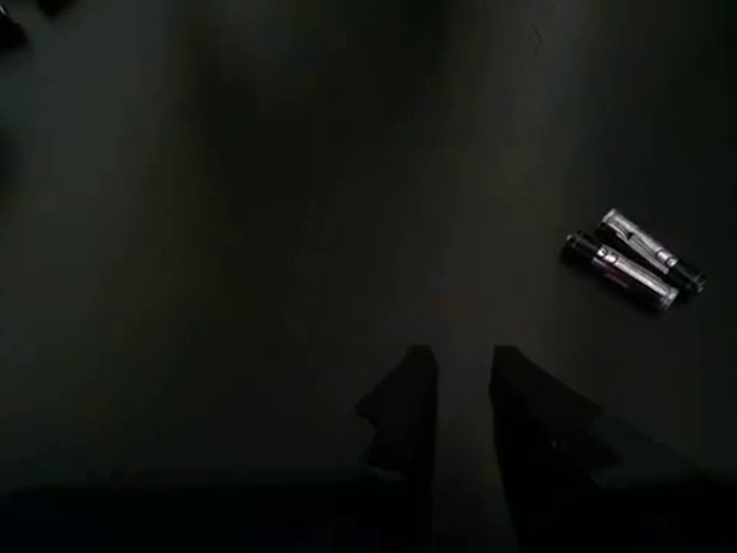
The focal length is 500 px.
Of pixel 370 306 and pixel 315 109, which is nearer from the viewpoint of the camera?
pixel 370 306

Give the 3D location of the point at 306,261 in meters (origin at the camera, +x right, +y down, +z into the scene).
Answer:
(-0.025, -0.006, 0.207)

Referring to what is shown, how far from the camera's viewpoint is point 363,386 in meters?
0.18

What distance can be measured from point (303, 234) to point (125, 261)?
76 millimetres

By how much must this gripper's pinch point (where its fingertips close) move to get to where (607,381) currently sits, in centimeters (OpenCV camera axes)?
(6.6, 1.8, 6.3)

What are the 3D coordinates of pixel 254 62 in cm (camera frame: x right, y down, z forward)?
(-5.8, -10.9, 25.8)

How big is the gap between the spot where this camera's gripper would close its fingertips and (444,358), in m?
0.08

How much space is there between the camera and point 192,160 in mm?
236

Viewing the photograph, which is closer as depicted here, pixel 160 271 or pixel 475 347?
pixel 475 347

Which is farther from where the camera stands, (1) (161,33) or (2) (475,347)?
(1) (161,33)

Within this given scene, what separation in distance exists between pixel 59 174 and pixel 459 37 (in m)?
0.20

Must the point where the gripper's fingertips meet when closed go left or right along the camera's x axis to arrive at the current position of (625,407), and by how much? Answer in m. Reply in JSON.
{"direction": "right", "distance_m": 0.071}

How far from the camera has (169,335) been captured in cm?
20.2

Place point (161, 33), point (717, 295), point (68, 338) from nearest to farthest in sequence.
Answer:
1. point (717, 295)
2. point (68, 338)
3. point (161, 33)

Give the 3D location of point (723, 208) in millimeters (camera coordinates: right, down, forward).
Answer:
(146, -28, 192)

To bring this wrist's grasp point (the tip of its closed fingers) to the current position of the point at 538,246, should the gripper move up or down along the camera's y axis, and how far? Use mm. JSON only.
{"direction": "up", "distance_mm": 32}

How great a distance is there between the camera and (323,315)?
0.644ft

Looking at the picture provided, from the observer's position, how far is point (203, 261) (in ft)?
0.70

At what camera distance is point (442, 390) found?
0.18m

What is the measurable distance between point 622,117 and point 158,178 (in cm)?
21.2

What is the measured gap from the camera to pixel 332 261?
20.5cm

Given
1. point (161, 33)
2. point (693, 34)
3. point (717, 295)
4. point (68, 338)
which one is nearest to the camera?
point (717, 295)

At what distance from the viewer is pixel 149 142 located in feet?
0.80

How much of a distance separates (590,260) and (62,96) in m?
0.27

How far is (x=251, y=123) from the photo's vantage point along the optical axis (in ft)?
0.79

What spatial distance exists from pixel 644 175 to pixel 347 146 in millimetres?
130

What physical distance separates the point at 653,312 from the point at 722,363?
0.03 m
